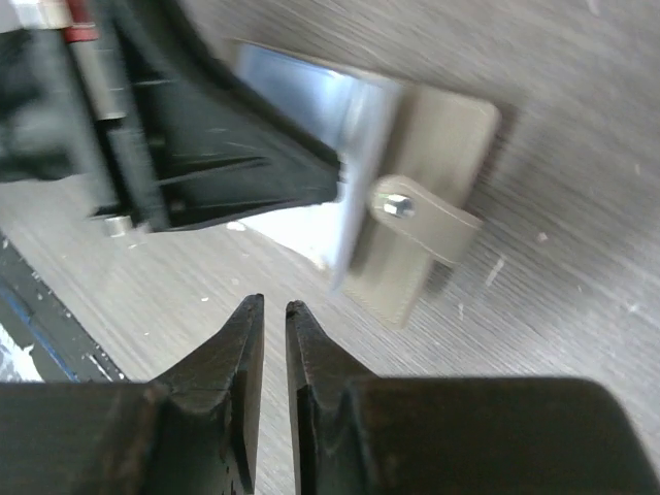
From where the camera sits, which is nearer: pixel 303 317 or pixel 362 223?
pixel 303 317

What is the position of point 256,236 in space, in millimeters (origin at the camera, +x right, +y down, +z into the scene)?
(-46, -7, 275)

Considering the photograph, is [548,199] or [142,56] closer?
[142,56]

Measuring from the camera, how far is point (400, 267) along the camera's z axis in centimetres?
22.3

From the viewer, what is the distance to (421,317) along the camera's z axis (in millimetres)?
237

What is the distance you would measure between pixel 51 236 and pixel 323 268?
0.917ft

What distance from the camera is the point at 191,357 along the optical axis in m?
0.09

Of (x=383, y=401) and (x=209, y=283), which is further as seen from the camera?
(x=209, y=283)

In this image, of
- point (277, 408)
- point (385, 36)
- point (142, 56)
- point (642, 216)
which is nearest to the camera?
point (142, 56)

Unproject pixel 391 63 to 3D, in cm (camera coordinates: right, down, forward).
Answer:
(2.9, -8.8, 21.8)

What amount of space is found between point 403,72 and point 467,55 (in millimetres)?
29

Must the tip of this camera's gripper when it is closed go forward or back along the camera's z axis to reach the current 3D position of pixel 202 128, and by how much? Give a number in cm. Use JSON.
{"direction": "forward", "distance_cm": 2.8}

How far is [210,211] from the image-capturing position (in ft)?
0.63

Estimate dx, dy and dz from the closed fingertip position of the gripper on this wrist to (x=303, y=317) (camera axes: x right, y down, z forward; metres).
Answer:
(0.012, -0.001, -0.027)

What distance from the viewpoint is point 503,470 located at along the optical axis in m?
0.03

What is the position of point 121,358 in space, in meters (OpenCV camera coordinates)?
(-0.181, 0.096, 0.368)

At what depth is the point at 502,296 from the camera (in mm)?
217

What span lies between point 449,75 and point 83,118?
0.16 m

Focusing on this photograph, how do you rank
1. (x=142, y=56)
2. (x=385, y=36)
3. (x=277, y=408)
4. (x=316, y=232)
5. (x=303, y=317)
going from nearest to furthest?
1. (x=303, y=317)
2. (x=142, y=56)
3. (x=385, y=36)
4. (x=316, y=232)
5. (x=277, y=408)

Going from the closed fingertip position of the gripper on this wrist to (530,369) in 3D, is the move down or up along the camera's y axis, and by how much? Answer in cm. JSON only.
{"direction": "down", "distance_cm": 3.7}

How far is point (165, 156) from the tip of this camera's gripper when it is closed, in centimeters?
8.2

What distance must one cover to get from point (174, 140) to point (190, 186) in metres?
0.02

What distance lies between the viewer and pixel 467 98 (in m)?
0.20

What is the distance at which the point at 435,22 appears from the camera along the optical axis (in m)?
0.21

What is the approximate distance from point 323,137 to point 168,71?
0.09 m

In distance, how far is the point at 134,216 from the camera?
0.18 meters

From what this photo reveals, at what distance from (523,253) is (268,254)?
5.49 inches
